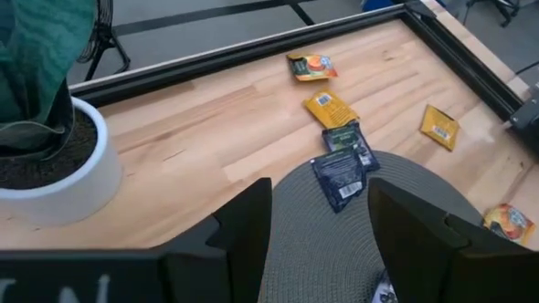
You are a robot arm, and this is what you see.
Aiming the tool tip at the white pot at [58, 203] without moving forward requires 8 inches to the left and 3 inches down.
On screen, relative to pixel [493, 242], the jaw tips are higher.
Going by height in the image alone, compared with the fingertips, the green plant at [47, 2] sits higher.
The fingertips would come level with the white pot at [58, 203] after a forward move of 4 inches.
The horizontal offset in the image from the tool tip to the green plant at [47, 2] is 6 inches to the left.
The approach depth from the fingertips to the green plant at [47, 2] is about 3 inches.
